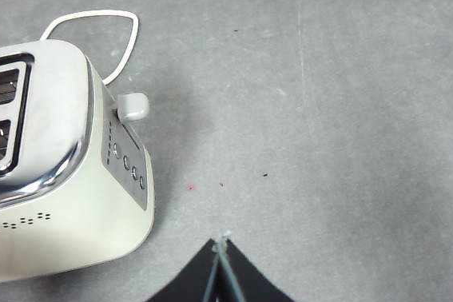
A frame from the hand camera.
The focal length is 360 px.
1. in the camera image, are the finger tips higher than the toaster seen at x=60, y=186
no
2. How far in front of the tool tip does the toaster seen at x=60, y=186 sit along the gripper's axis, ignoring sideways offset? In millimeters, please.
114mm
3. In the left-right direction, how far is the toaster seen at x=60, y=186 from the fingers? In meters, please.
0.113m left
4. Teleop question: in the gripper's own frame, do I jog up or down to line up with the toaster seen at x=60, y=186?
down
